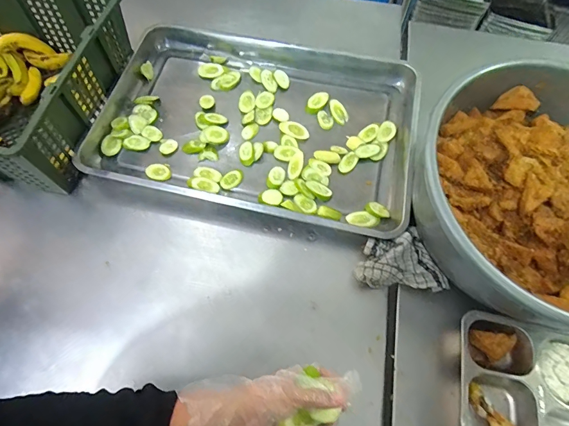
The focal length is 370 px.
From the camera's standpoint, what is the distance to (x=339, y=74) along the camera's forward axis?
0.799 m

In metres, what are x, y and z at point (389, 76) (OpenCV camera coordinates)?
(0.220, -0.286, 0.772)

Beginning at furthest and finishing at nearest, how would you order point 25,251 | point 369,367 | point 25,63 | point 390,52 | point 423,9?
1. point 423,9
2. point 390,52
3. point 25,63
4. point 25,251
5. point 369,367

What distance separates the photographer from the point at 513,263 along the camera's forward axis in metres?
0.541

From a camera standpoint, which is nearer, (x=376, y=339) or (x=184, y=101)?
(x=376, y=339)

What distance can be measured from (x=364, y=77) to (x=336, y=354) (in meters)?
0.564

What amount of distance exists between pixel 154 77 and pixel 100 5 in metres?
0.160

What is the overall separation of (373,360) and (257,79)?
0.595 m

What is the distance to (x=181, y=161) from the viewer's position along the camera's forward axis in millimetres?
705

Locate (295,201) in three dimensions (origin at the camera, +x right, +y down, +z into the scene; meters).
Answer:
(0.020, -0.022, 0.668)

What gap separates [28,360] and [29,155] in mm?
314

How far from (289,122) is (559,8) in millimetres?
1755

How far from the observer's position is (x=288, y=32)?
990mm

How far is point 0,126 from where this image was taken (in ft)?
2.432

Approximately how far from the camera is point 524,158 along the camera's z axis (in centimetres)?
59.0

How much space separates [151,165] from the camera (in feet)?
2.260

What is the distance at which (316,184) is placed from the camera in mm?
682

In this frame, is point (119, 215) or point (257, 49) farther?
point (257, 49)

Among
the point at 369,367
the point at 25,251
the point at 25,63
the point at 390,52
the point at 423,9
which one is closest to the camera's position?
the point at 369,367

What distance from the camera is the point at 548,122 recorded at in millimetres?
632

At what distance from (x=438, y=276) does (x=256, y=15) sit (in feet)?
2.779

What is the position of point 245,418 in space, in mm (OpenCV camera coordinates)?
(-38, 201, 360)

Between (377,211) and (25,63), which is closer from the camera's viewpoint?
(377,211)
